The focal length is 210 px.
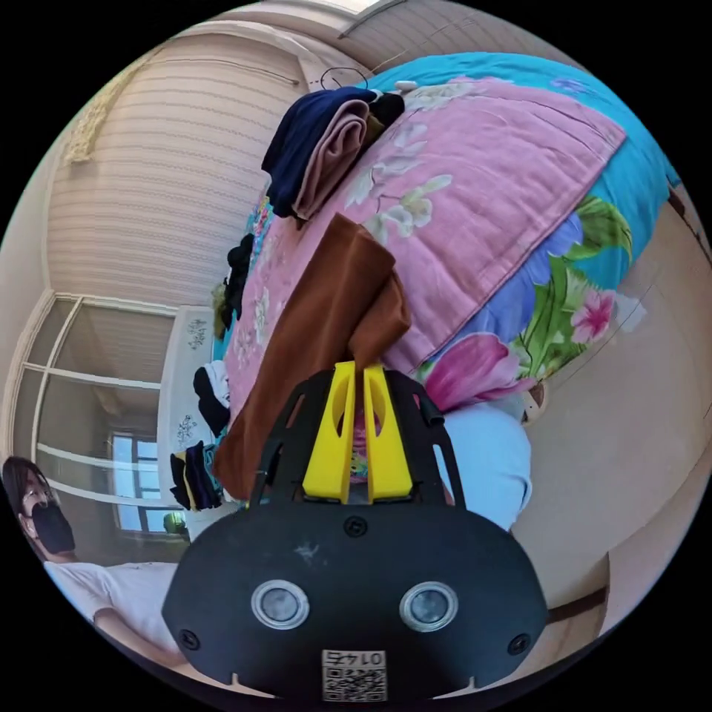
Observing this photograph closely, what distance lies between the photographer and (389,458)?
0.221 ft

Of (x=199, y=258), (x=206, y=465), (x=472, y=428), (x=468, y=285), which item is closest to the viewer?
(x=468, y=285)

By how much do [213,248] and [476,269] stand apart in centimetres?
202.0

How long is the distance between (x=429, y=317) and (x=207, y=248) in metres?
2.006

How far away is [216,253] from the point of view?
1.412 m

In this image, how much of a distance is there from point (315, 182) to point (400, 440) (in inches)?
15.72

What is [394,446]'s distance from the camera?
0.071 m

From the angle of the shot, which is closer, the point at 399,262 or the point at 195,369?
the point at 399,262

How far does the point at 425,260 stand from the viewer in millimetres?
160

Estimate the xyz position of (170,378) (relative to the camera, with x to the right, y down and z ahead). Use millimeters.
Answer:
(-1412, 113, 1206)

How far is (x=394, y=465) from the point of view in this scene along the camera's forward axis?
0.065 metres

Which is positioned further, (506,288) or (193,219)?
(193,219)

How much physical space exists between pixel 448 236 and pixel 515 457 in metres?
0.195

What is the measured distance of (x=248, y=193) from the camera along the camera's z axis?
1.135m

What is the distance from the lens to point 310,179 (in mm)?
268

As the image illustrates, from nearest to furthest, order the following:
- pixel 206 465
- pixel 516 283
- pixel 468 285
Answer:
pixel 516 283, pixel 468 285, pixel 206 465

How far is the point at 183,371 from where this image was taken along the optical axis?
129.7 cm

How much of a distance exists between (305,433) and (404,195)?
0.788ft

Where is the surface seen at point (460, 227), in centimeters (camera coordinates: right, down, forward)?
(8.2, -10.8, 13.2)

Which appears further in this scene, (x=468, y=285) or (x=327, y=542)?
(x=468, y=285)

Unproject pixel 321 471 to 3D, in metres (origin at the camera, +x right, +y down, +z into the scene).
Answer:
(-0.012, 0.036, 0.064)

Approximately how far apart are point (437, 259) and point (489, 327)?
6.9 centimetres

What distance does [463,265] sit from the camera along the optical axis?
136 millimetres
